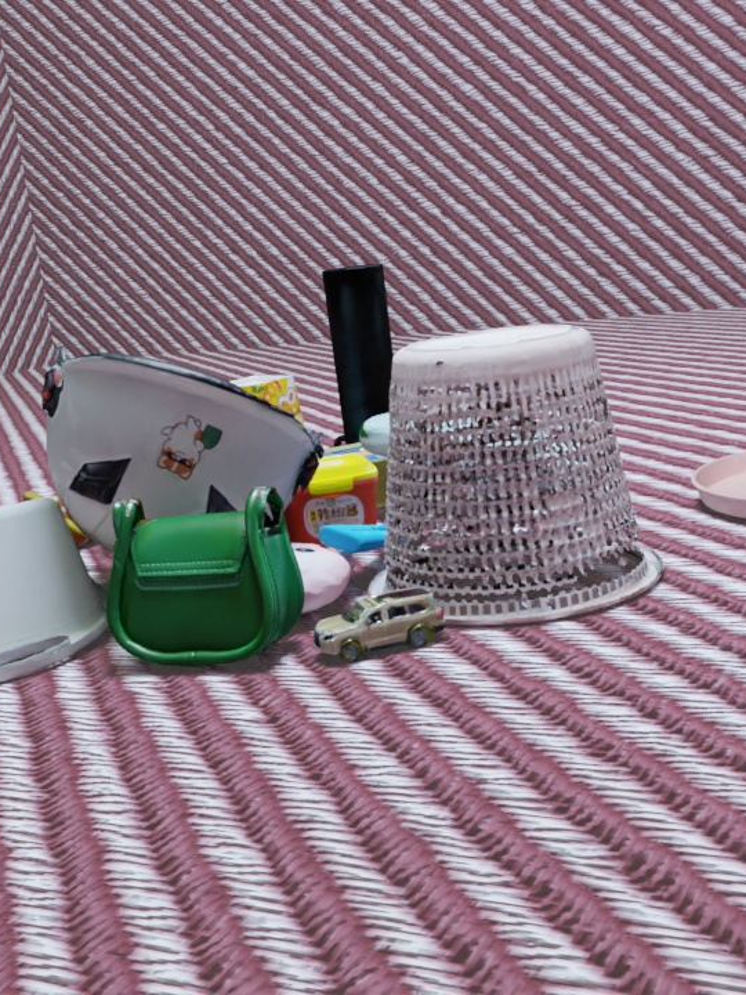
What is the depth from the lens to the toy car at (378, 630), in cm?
86.8
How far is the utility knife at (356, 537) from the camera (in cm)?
107.9
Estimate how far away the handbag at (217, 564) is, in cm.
88.9
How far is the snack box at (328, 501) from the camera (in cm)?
115.3
